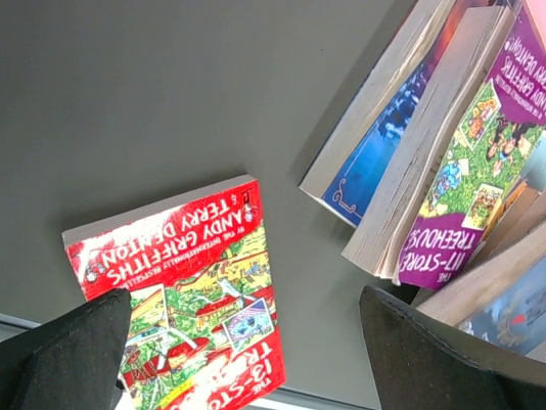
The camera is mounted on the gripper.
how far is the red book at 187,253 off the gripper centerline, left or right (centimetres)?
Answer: Left 3.8 cm.
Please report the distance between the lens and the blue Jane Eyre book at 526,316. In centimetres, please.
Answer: ~37.1 cm.
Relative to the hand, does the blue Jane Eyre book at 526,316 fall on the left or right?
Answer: Right.
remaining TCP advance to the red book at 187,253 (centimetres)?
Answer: ~8.6 cm.
